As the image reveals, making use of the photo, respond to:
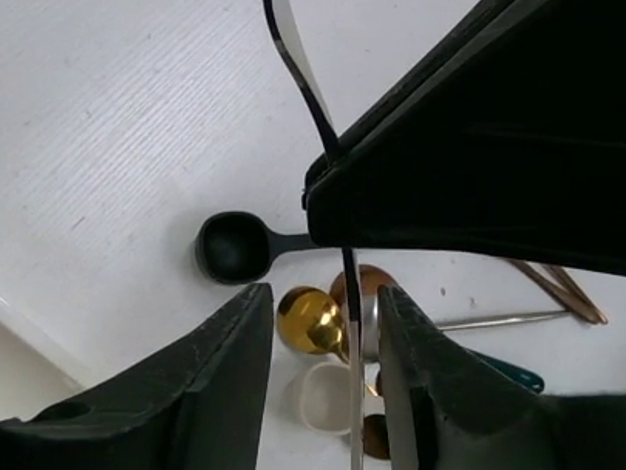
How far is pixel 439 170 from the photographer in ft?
0.361

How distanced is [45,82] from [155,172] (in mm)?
81

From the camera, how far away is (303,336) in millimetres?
396

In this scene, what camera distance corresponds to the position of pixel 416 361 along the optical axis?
9.3 centimetres

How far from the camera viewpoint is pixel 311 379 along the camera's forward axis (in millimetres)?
386

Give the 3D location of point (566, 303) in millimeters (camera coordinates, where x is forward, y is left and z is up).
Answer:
(477, -205, -56)

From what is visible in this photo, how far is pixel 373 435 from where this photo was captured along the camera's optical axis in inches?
15.68

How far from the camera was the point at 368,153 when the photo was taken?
111 mm

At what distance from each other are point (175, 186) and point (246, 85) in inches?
3.33

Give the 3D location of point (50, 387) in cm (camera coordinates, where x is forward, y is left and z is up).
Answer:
(34.3, 14.6, -8.5)

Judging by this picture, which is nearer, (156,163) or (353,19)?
(156,163)

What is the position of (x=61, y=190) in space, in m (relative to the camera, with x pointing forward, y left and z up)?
(0.361, 0.147, 0.026)

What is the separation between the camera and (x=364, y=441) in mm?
395

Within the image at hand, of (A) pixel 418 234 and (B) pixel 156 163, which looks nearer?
(A) pixel 418 234

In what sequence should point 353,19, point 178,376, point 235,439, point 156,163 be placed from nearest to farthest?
point 178,376 < point 235,439 < point 156,163 < point 353,19

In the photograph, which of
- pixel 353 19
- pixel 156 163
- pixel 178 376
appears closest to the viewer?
pixel 178 376

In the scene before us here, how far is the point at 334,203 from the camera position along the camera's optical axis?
0.117 meters

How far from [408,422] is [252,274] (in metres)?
0.290

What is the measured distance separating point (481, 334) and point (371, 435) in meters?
0.117

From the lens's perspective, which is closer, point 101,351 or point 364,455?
point 101,351

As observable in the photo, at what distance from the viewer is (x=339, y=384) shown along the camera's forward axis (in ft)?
1.276

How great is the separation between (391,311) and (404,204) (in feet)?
0.072

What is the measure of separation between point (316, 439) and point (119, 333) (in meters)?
0.143
